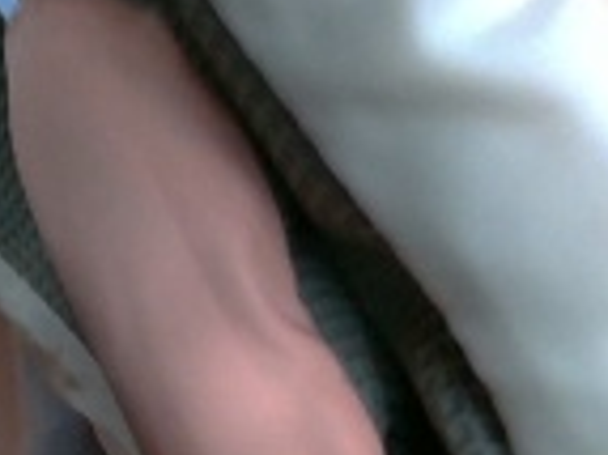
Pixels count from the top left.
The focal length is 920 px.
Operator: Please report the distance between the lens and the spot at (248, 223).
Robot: It's 2.6 inches away.
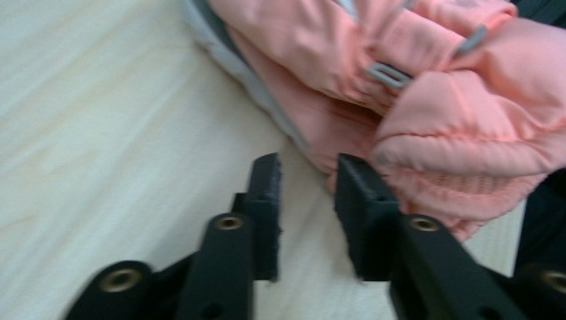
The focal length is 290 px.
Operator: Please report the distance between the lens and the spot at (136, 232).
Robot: It's 5.7 inches away.
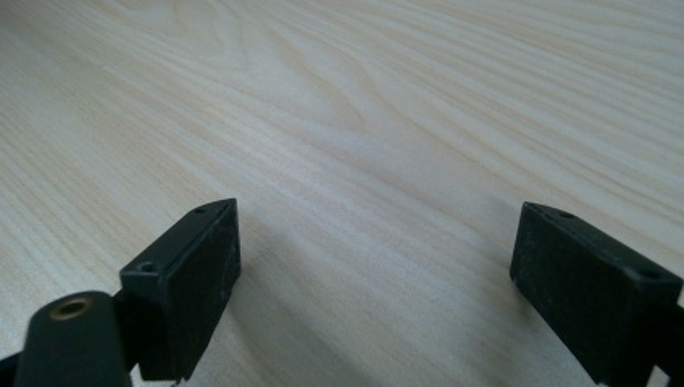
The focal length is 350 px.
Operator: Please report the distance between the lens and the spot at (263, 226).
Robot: It's 4.4 inches away.
